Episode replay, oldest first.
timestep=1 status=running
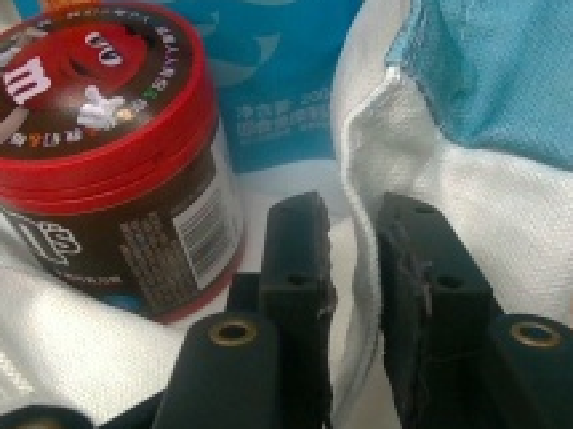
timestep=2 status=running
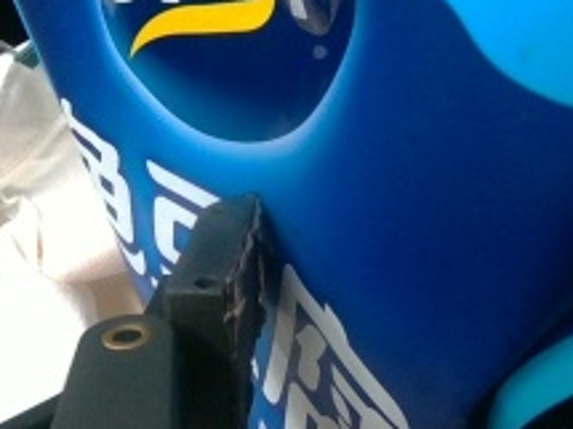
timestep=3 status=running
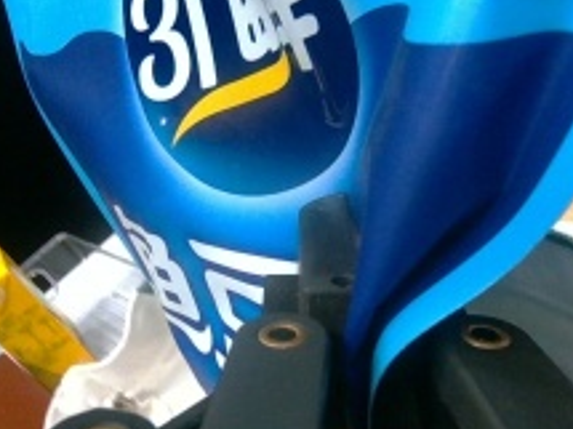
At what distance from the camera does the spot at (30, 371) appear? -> 17.3 inches.
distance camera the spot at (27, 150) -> 46.6 inches.
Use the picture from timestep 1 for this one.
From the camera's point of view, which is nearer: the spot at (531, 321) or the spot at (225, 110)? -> The spot at (531, 321).
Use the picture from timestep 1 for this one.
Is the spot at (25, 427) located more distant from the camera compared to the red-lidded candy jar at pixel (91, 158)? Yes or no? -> No.
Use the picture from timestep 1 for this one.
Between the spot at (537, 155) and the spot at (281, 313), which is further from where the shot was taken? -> The spot at (537, 155).
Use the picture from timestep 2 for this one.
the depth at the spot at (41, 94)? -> 8.5 inches.
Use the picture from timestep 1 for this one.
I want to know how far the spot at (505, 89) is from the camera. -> 4.2 inches.
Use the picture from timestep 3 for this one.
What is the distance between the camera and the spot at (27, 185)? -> 47.1 inches.
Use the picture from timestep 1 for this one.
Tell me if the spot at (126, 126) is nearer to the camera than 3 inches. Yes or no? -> No.
